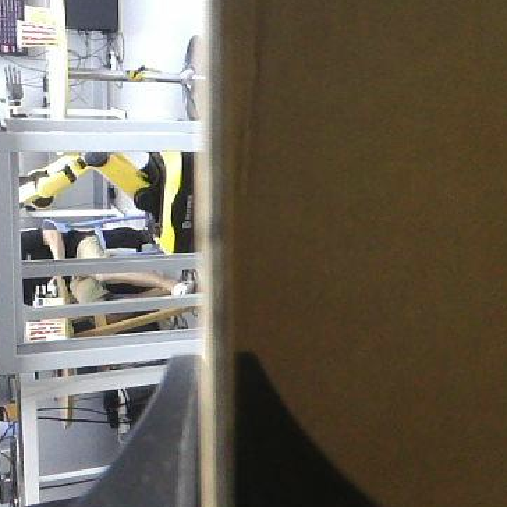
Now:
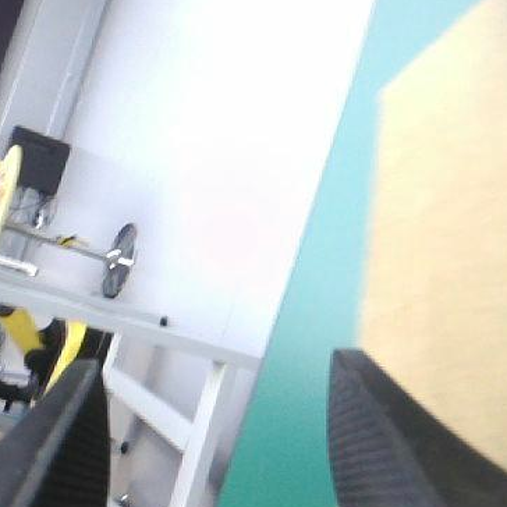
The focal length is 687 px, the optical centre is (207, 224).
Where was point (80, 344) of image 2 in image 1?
[180, 172]
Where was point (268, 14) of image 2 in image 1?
out of view
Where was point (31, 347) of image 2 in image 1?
[137, 187]
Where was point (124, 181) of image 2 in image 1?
out of view
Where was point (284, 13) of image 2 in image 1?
out of view
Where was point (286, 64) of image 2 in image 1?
out of view
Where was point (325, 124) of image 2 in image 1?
out of view
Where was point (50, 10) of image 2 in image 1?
out of view
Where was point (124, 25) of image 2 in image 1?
out of view
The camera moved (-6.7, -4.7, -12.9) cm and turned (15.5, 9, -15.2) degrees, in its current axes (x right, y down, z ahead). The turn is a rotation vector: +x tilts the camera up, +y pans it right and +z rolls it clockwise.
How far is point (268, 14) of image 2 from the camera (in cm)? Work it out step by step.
In image 1: out of view, so can't triangulate
Depth by eye: about 290.7 cm
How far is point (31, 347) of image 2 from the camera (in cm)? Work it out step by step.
In image 1: (137, 187)
Lens distortion: small
Corrected for the turn = (137, 187) rotated by (-15.5, -9, 15.2) degrees = (11, 342)
Shift in x = 11 - 31 = -20 px
Pixels from centre = 11 - 207 = -196 px
Depth = (focal length * move right - pixels from centre * move ahead) / shift = (687 * (-6.7) - (-196) * (-12.9)) / (-20) = (-4602.9 - 2528.4) / (-20) = -7131.3 / (-20) = 356.6 cm
